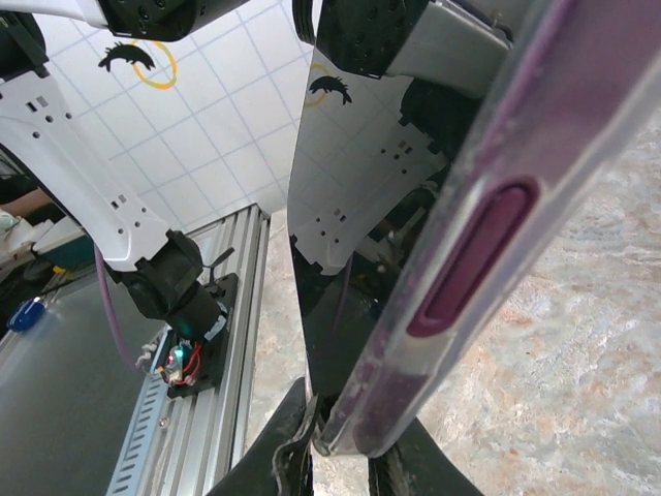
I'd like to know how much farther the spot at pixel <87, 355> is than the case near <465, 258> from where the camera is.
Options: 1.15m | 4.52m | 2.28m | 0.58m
0.58m
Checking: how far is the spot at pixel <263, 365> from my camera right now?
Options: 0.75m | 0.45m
0.45m
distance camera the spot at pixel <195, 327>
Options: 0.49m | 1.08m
0.49m
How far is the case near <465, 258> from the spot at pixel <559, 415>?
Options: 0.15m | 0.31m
0.31m
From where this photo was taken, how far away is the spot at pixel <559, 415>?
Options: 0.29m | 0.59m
0.29m
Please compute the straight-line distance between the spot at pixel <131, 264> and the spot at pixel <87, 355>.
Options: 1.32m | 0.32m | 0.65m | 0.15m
0.32m
